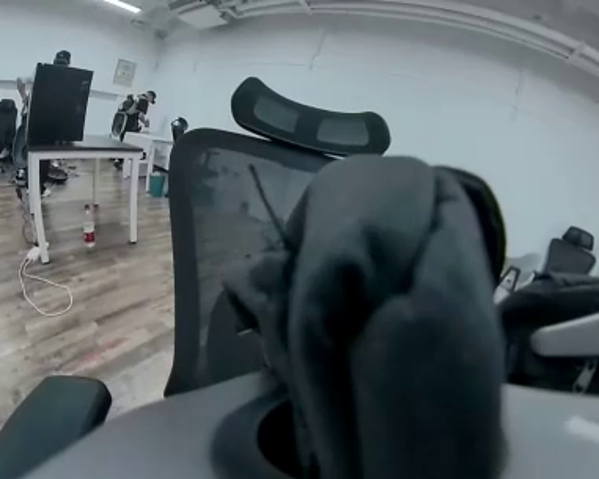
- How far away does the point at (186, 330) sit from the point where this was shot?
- approximately 0.40 m
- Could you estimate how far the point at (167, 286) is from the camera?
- approximately 1.47 m
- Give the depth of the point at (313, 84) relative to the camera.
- approximately 2.71 m
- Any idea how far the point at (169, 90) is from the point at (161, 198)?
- approximately 2.76 m
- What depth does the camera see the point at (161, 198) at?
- approximately 3.08 m
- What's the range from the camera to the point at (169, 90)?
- approximately 4.16 m
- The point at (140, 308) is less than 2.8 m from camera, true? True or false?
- true
